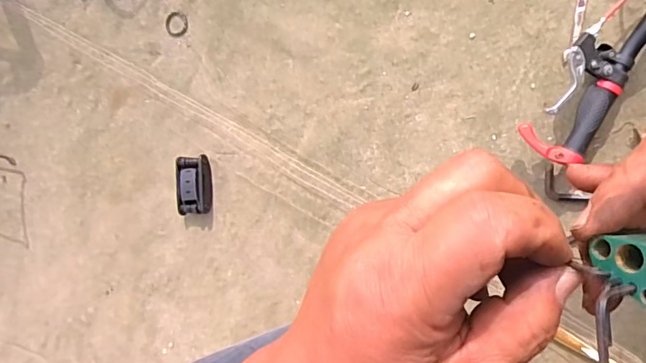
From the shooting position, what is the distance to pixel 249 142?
75.8cm

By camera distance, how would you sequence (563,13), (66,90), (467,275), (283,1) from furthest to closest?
1. (66,90)
2. (283,1)
3. (563,13)
4. (467,275)

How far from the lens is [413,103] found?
685 mm

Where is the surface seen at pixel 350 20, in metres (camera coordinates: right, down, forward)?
(0.043, -0.229, 0.703)

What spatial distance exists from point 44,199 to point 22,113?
139 millimetres

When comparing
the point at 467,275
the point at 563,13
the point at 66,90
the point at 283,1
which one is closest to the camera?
the point at 467,275

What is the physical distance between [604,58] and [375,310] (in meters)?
0.549

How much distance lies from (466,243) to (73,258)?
2.717 feet

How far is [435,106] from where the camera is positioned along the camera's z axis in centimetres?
67.5

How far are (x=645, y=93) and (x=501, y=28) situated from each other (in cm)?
20.7

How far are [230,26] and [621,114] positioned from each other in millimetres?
564

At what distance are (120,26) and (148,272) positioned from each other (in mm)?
376

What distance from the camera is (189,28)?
779 mm

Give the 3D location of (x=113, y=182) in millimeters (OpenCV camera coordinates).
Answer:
(-313, 0, 824)

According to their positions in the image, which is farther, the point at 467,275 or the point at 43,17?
the point at 43,17

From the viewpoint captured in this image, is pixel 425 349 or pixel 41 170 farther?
pixel 41 170

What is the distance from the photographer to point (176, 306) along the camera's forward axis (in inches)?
31.72

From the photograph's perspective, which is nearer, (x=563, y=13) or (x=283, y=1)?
(x=563, y=13)

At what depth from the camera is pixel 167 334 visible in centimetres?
81.4

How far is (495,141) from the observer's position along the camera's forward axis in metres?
0.647

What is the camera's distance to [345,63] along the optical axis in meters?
0.709

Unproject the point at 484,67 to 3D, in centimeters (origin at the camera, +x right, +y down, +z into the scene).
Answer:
(22.4, -15.8, 64.9)

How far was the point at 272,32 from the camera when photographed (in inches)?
29.08
